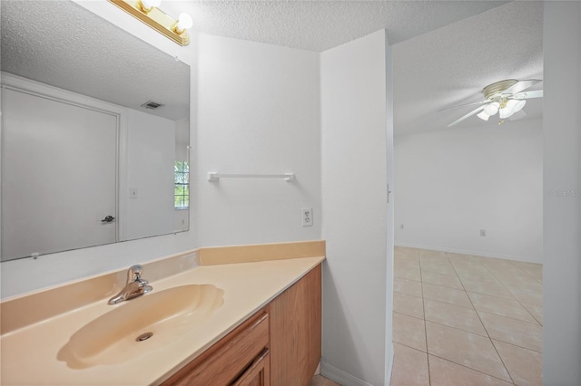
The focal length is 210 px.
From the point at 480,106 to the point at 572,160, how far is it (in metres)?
2.45

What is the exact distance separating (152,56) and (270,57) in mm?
681

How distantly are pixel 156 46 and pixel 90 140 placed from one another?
604 millimetres

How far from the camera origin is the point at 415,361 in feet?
5.01

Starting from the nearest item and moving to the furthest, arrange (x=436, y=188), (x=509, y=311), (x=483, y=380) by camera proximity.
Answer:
1. (x=483, y=380)
2. (x=509, y=311)
3. (x=436, y=188)

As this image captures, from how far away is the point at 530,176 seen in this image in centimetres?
345

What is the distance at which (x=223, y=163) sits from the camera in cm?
130

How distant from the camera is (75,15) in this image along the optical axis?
830mm

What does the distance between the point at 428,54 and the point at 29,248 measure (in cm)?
269

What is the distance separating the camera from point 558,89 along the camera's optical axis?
2.95 ft

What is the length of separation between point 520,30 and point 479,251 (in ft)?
12.2

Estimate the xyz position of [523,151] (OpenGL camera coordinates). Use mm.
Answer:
(3854, 684, -3494)

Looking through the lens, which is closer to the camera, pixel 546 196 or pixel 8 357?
pixel 8 357

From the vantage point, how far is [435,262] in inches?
139

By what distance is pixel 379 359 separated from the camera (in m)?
1.25

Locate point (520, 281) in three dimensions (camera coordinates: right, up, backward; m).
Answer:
(3.04, -1.17, -2.79)

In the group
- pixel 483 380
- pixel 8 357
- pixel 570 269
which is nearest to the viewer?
pixel 8 357

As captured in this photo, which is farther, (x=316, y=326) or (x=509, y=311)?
(x=509, y=311)

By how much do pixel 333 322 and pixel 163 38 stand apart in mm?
1937

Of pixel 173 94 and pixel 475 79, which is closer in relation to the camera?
pixel 173 94

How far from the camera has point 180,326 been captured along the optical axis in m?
0.87

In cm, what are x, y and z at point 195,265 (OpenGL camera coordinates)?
(-54, -41, -121)

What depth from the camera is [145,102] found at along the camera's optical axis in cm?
106
